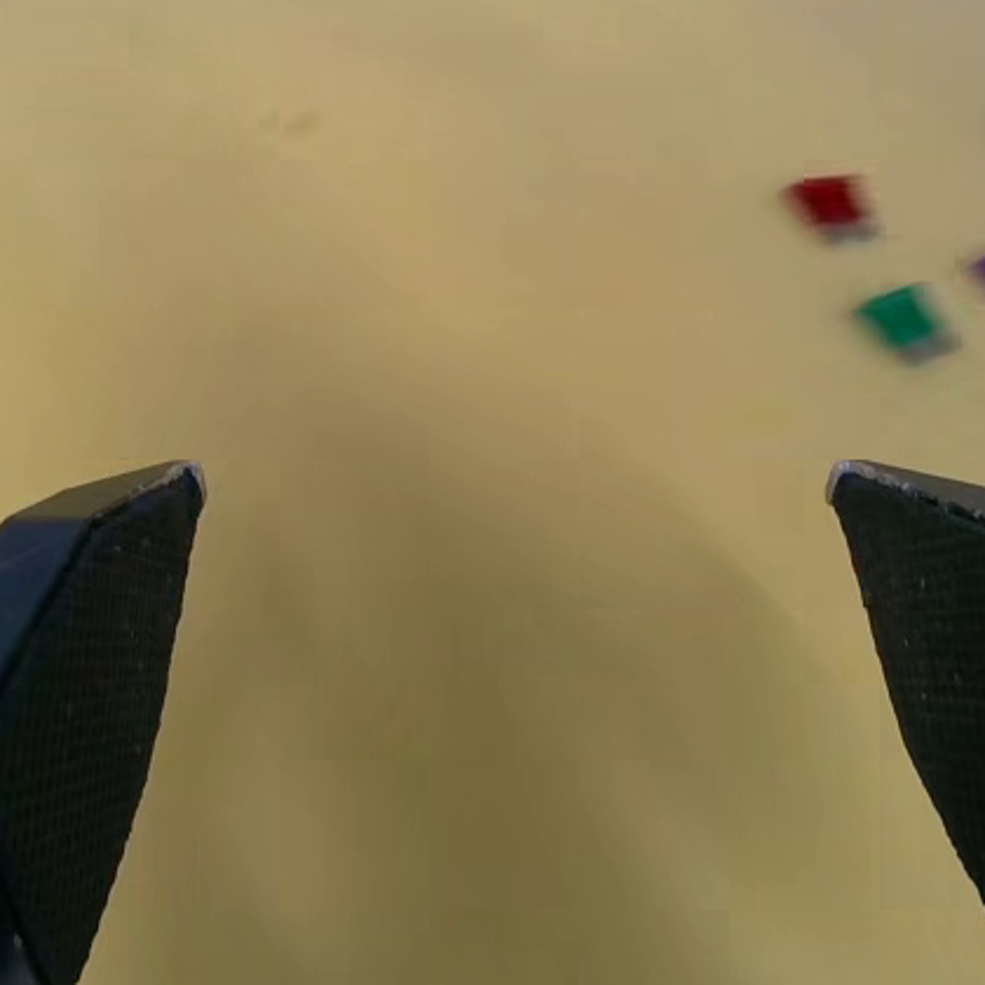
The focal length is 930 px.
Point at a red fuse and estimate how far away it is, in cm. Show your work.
Location: (829, 200)
Edge pixels: (818, 178), (841, 237)
Apparent size = sqrt((841 - 818)^2 + (237 - 178)^2) = 63 px
Actual size ≈ 1.6 cm
Distance from the camera = focal length * actual size / apparent size = 930 * 1.6 / 63 = 23.6 cm
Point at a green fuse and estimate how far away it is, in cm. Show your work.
Location: (901, 315)
Edge pixels: (886, 293), (923, 358)
Apparent size = sqrt((923 - 886)^2 + (358 - 293)^2) = 75 px
Actual size ≈ 1.7 cm
Distance from the camera = focal length * actual size / apparent size = 930 * 1.7 / 75 = 21.1 cm
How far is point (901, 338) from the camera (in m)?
0.205
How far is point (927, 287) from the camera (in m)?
0.216
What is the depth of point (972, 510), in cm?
7.8
